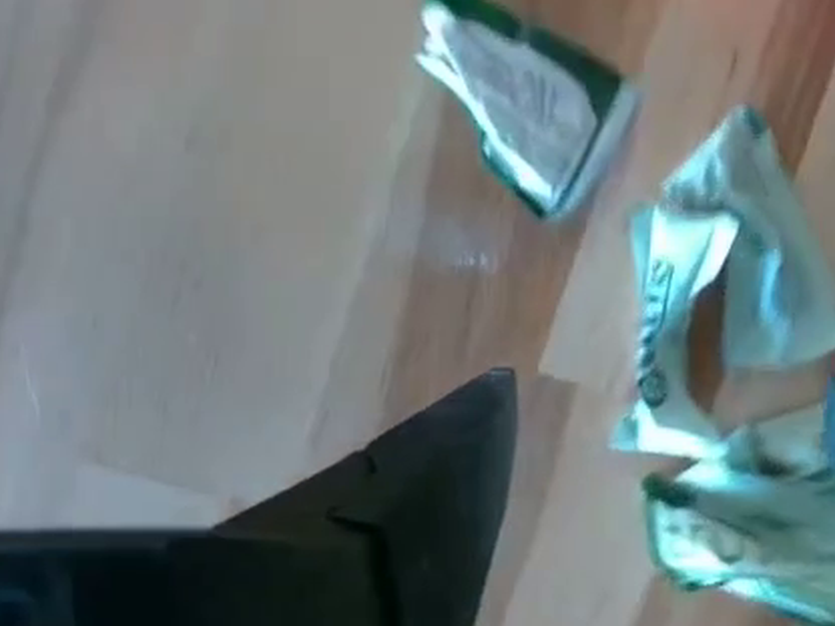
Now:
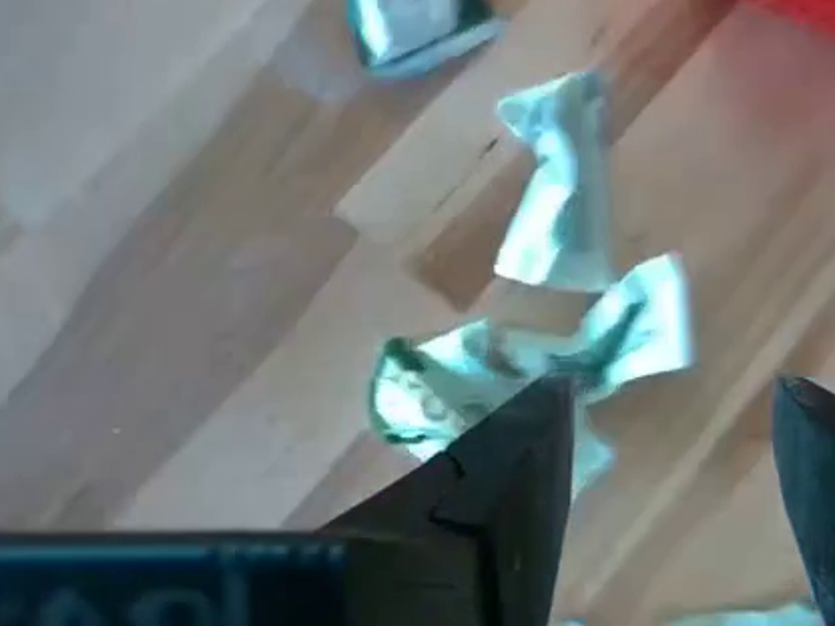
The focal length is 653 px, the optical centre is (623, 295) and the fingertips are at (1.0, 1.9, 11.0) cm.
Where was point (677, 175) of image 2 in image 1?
out of view
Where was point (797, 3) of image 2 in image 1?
out of view
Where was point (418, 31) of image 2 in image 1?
[570, 149]
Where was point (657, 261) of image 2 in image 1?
out of view
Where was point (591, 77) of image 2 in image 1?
[749, 109]
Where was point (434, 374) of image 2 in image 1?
[705, 503]
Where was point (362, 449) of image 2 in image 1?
[657, 601]
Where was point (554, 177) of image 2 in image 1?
[753, 243]
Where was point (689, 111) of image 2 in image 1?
out of view
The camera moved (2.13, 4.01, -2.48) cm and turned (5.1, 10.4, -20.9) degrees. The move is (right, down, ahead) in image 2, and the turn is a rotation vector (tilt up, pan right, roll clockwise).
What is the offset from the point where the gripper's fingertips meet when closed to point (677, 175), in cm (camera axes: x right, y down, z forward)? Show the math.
In image 1: out of view, so can't triangulate
Depth by eye ~ 19.5 cm
Right of the camera = (x - centre x) * depth / focal length = (677 - 623) * 19.5 / 653 = 1.6 cm
Down from the camera = (y - centre y) * depth / focal length = (175 - 295) * 19.5 / 653 = -3.6 cm
From the fingertips = (right, down, depth) - fingertips = (1.6, -3.6, 19.5) - (1.0, 1.9, 11.0) = (0.6, -5.5, 8.5) cm
Between the fingers? no
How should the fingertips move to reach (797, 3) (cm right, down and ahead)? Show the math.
In image 1: out of view, so can't triangulate
Depth by eye ~ 18.9 cm
Right of the camera ~ 5.1 cm
Down from the camera ~ -8.6 cm
From the fingertips = (right, down, depth) - fingertips = (5.1, -8.6, 18.9) - (1.0, 1.9, 11.0) = (4.1, -10.5, 7.9) cm
Between the fingers? no
